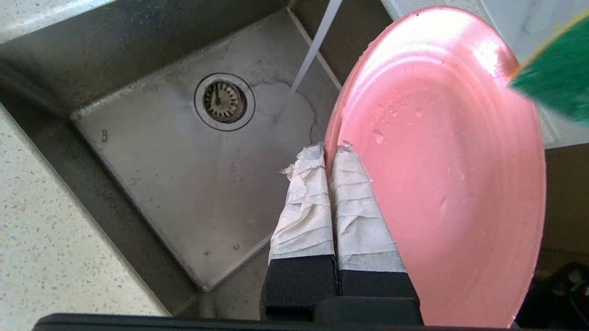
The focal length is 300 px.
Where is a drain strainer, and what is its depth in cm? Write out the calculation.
Pixel: (223, 95)
Edge pixels: (194, 102), (254, 102)
Size in pixels = 254 − 194 = 60 px
Physical size ≈ 11.6 cm
Depth = focal length × physical size ÷ size in pixels = 300 × 11.6 ÷ 60 = 58.0 cm
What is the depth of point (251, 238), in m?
0.57
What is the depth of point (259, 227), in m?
0.57
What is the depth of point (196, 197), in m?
0.55
